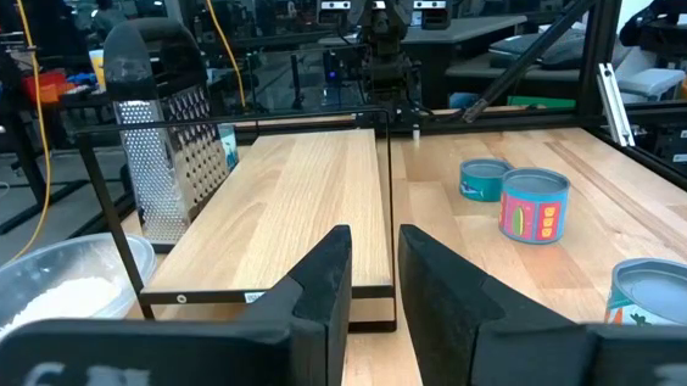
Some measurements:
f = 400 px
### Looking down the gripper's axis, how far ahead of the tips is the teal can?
Looks like 375 millimetres.

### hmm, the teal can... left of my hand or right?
The teal can? right.

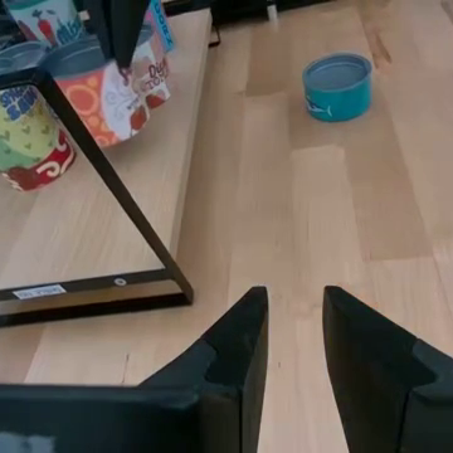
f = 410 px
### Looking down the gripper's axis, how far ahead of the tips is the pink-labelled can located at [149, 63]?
Looks like 291 millimetres.

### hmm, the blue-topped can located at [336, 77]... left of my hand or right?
The blue-topped can located at [336, 77]? right.

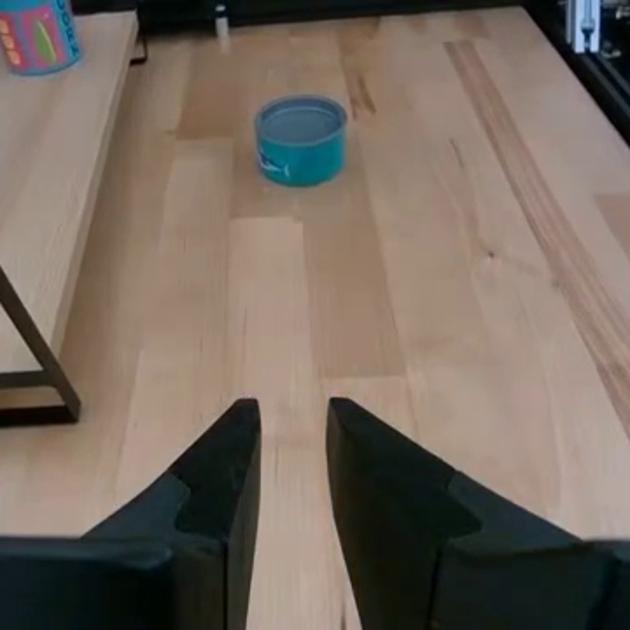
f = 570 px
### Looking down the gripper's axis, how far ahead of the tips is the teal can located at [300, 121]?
Looks like 326 millimetres.

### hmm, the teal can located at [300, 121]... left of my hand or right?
The teal can located at [300, 121]? right.

